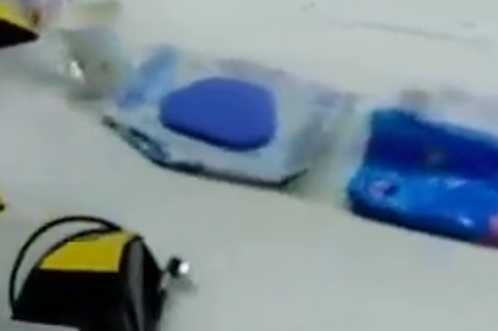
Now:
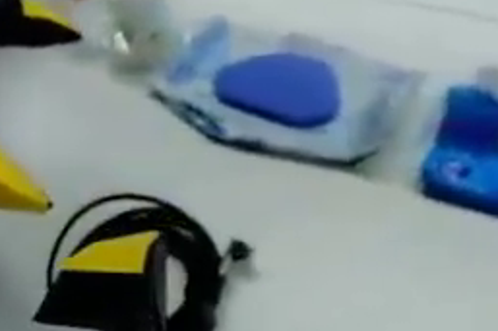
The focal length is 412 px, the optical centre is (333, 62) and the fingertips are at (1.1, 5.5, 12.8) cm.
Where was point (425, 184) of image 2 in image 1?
[353, 203]
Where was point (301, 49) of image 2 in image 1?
[242, 74]
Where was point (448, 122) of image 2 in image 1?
[373, 144]
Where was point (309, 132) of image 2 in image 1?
[245, 155]
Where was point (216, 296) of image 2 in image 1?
[158, 308]
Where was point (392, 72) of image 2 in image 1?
[327, 95]
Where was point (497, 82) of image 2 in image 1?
[420, 103]
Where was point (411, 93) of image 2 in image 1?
[344, 115]
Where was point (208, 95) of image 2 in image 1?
[154, 121]
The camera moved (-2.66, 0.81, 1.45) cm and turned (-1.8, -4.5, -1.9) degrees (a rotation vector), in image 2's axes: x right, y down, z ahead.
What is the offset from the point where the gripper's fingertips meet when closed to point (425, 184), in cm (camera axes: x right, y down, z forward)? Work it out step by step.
Same point in image 1: (353, 203)
Lens distortion: too large to triangulate
Estimated depth ≈ 24.4 cm
Right of the camera ≈ 5.7 cm
Down from the camera ≈ 7.6 cm
Offset = (right, down, depth) - fingertips = (5.7, 7.6, 24.4) - (1.1, 5.5, 12.8) = (4.6, 2.1, 11.6) cm
Is that point where the fingertips would close? no
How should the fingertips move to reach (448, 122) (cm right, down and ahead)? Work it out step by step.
Same point in image 1: (373, 144)
Lens distortion: too large to triangulate
Estimated depth ≈ 25.2 cm
Right of the camera ≈ 7.3 cm
Down from the camera ≈ 3.8 cm
Offset = (right, down, depth) - fingertips = (7.3, 3.8, 25.2) - (1.1, 5.5, 12.8) = (6.2, -1.7, 12.4) cm
Is that point where the fingertips would close? no
